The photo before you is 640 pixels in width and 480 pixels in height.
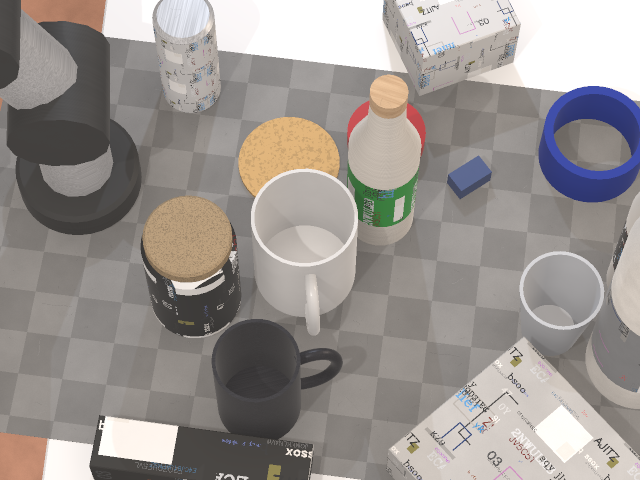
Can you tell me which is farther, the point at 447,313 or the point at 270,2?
the point at 270,2

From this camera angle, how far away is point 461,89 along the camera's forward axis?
1.75 meters

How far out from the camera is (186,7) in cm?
162.4

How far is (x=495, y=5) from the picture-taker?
1.70 meters

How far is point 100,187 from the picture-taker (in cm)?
166.4

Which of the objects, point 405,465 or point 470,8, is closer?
point 405,465

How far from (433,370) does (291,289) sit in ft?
0.47

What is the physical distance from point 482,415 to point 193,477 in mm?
241

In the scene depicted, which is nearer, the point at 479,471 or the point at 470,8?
the point at 479,471

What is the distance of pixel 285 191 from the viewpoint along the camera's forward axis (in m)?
1.61

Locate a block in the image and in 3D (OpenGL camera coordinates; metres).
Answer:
(469, 177), at (0.133, 0.055, -1.690)

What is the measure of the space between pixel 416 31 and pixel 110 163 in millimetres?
294

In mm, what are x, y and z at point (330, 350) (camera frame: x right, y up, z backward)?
(9, -90, -1549)

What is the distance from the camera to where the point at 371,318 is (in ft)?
5.43

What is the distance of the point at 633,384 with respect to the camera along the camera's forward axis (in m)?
1.57

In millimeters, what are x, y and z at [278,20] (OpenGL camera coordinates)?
(-39, 204, -1774)

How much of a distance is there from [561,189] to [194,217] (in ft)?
1.16

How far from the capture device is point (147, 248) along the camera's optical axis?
1531 mm
